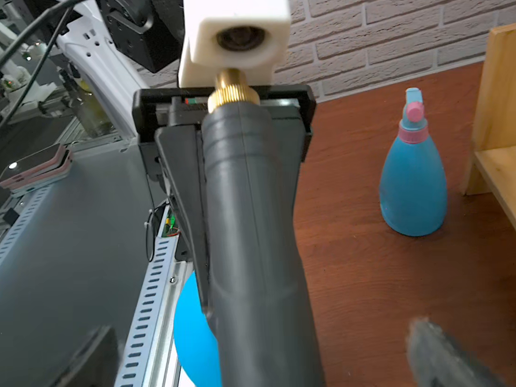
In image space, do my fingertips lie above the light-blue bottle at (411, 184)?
No

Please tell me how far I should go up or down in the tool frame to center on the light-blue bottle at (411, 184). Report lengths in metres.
Down: 0.104 metres

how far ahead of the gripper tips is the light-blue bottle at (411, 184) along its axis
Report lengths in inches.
About 10.6 inches

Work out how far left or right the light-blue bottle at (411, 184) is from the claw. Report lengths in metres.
Right: 0.173 metres

